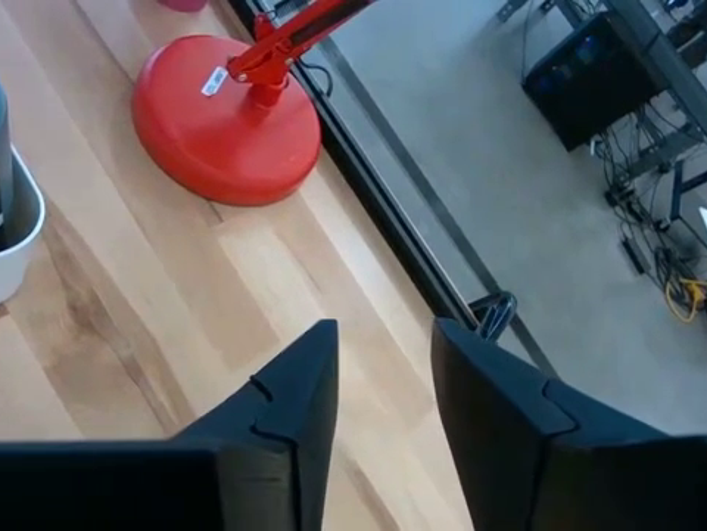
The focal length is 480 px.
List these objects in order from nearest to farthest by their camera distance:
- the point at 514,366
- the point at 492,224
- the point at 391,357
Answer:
the point at 514,366 < the point at 391,357 < the point at 492,224

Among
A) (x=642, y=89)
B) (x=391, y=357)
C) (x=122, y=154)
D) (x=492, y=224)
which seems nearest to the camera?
(x=122, y=154)

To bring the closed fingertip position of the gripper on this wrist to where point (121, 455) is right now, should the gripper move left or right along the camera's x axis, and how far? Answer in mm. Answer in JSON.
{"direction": "left", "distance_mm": 27}

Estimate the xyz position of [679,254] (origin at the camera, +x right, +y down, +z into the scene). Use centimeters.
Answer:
(180.8, -6.1, 264.8)

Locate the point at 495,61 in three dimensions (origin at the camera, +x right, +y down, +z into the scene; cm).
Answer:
(73.9, -106.2, 247.9)

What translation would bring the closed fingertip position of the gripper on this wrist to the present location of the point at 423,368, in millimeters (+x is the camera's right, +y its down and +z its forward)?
(48, 67, 286)

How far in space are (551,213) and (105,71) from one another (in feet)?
6.989

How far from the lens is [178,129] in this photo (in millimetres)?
332

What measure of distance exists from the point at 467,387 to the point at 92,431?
249 millimetres

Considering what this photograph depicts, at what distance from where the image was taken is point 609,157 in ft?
8.539

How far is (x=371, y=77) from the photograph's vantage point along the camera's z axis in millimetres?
1907

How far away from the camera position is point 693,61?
7.318 ft

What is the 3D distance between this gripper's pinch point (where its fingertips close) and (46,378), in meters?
0.237

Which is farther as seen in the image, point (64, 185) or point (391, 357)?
point (391, 357)

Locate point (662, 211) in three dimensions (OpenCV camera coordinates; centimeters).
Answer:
(173.4, -30.2, 268.3)

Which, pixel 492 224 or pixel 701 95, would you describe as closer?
pixel 492 224

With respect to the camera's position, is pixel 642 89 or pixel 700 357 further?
pixel 700 357

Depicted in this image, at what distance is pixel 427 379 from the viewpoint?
0.393 m

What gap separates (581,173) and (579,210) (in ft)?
0.892

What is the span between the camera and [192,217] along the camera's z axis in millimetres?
342

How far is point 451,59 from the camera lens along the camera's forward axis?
7.421 feet

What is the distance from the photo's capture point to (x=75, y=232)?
29.7 centimetres

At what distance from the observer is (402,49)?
2.095m

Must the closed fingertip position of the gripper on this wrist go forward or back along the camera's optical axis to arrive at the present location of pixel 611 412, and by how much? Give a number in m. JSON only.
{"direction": "back", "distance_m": 0.043}

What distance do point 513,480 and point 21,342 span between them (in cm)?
27.9

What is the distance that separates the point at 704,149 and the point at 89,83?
137.75 inches

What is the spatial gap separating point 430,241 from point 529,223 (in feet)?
1.984
